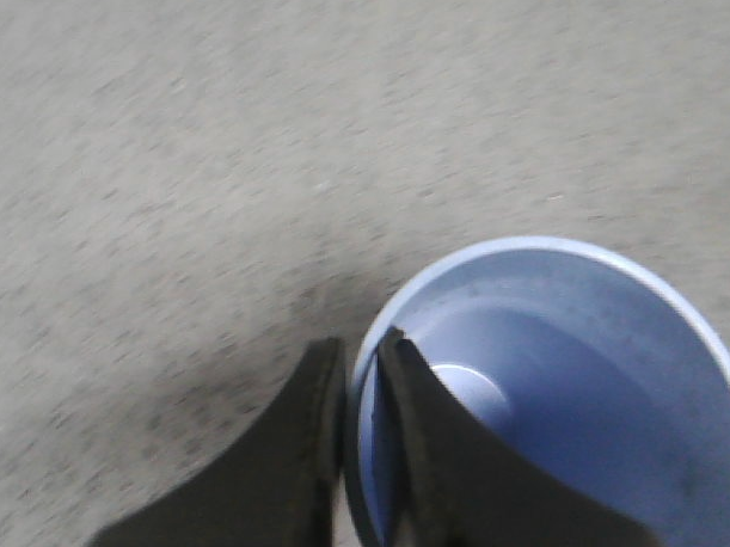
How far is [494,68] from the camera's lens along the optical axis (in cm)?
30.7

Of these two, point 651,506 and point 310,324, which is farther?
point 310,324

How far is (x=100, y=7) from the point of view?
11.35 inches

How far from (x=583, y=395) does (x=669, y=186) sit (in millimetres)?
183

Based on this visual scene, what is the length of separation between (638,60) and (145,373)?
29.7 cm

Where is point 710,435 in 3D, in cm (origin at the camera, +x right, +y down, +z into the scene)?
(7.4, 3.5, 12.9)

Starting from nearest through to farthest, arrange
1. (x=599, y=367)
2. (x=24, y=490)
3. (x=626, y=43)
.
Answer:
1. (x=599, y=367)
2. (x=24, y=490)
3. (x=626, y=43)

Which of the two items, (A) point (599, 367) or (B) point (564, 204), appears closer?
(A) point (599, 367)

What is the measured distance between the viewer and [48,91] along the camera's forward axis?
27.1 centimetres

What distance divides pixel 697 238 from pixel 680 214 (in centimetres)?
1.4

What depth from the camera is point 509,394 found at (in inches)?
7.35

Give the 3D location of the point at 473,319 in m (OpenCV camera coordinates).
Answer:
(0.031, 0.013, 0.169)

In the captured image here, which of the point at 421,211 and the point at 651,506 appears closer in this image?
the point at 651,506

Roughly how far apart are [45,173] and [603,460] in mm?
246

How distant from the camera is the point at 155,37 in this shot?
11.30 inches

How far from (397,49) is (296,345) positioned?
16.4cm

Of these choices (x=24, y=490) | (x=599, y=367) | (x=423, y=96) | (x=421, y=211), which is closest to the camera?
(x=599, y=367)

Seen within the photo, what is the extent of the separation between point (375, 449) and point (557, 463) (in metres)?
0.075

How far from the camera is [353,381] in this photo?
4.69 inches

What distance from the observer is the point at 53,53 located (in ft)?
0.910

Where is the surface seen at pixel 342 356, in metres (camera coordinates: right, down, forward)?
(-0.005, 0.017, 0.118)

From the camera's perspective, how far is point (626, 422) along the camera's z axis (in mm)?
149

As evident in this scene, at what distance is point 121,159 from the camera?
0.265 meters
